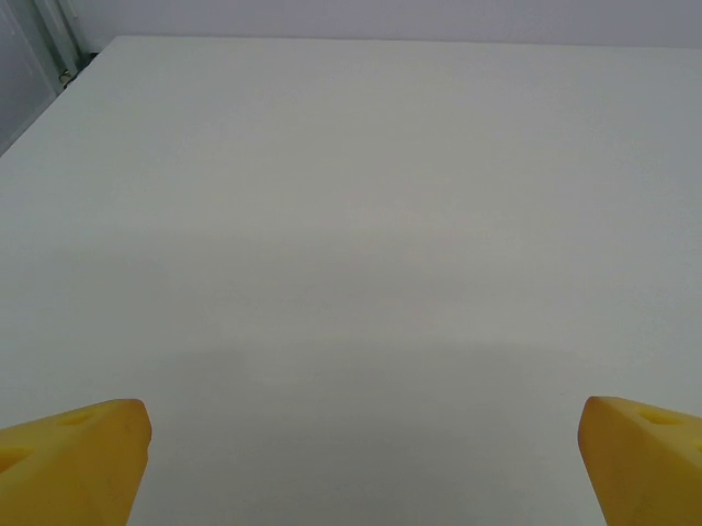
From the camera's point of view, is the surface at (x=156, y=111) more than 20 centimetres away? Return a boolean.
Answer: True
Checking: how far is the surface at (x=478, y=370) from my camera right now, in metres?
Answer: 0.178 metres
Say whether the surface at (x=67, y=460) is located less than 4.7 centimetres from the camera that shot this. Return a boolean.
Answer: False
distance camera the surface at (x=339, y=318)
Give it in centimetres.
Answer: 19.5 centimetres
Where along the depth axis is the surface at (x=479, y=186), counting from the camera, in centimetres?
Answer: 26.1 centimetres
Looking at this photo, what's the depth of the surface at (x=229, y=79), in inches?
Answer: 13.8 inches
